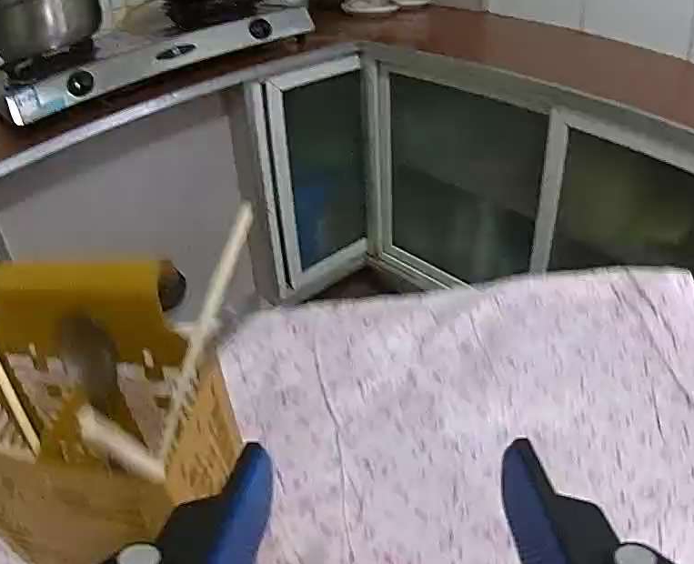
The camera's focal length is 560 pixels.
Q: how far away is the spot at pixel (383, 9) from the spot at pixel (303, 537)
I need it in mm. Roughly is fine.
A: around 1583 mm
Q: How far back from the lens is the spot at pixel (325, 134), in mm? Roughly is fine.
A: around 1325 mm
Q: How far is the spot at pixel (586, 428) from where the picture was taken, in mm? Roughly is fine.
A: around 339 mm
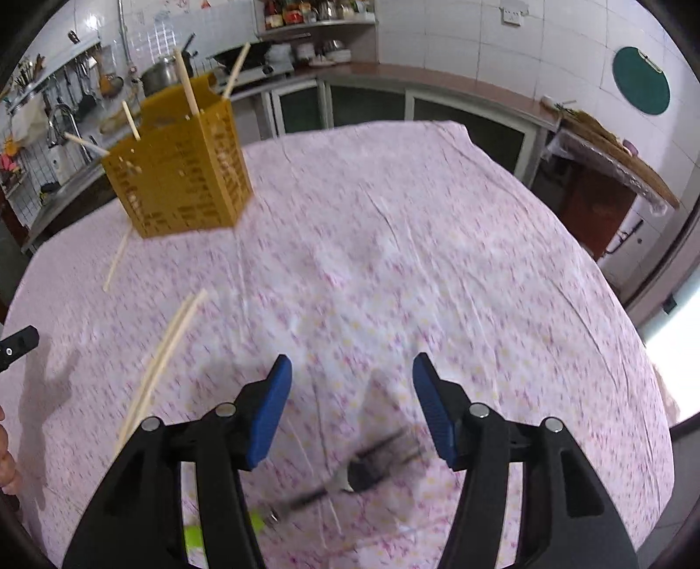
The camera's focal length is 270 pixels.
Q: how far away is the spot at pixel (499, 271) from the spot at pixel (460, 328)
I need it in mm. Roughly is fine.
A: around 73 mm
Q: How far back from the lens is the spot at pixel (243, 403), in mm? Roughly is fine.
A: around 81 mm
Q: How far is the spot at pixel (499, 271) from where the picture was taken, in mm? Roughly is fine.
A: around 209 mm
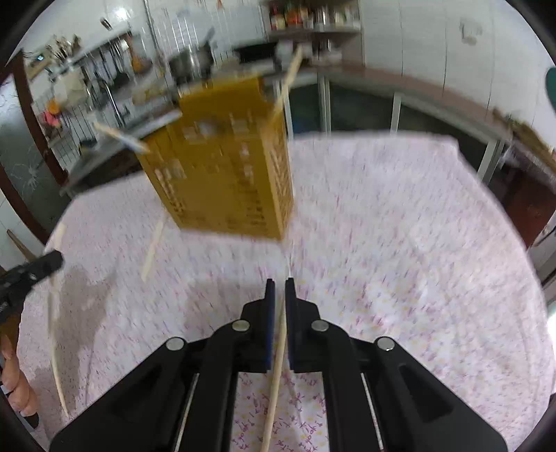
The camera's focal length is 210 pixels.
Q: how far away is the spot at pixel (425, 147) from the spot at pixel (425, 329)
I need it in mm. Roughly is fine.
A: around 353 mm
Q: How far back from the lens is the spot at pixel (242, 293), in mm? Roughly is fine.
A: around 206 mm
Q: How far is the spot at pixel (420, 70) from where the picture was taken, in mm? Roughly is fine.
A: around 884 mm
